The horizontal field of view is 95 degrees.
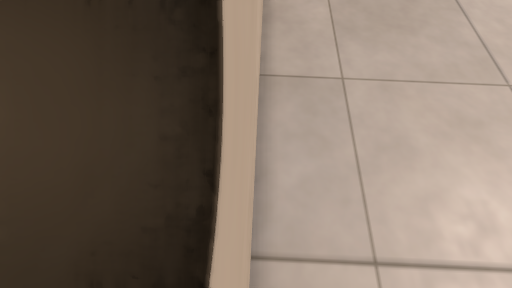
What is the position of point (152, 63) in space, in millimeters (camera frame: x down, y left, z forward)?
(-47, 60, 136)

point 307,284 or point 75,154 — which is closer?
point 75,154

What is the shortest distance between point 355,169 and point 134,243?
1.365 ft

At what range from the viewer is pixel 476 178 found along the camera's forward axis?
0.447m

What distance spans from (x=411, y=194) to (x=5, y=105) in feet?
1.703

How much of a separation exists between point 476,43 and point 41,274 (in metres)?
0.921

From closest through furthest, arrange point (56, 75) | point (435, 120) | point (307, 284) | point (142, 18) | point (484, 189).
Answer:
point (56, 75), point (142, 18), point (307, 284), point (484, 189), point (435, 120)

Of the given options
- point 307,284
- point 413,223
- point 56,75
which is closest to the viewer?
point 56,75

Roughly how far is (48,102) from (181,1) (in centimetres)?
14.6

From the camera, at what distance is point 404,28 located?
659 millimetres

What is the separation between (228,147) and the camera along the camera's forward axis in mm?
25

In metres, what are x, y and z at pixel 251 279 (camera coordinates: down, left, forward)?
(0.209, 0.007, 0.362)

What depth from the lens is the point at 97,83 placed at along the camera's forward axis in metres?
0.091

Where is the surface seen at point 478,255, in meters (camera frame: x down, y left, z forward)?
(0.182, -0.363, 0.383)

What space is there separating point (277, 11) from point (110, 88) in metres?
0.704

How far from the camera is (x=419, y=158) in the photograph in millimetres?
466

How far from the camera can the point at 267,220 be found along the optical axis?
1.327 ft

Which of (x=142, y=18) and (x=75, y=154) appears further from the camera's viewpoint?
(x=142, y=18)

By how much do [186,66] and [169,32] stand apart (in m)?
0.041

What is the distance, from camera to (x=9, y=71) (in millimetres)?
59

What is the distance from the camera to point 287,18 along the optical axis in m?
0.673

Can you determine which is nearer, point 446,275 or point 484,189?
point 446,275

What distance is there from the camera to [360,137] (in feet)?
1.597
